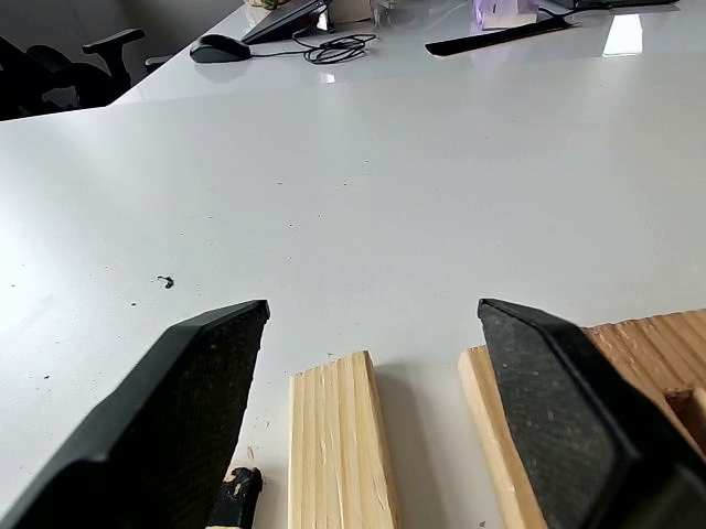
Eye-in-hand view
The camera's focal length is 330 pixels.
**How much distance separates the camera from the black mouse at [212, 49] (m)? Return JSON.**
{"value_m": 0.670}

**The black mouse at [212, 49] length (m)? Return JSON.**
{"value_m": 0.121}

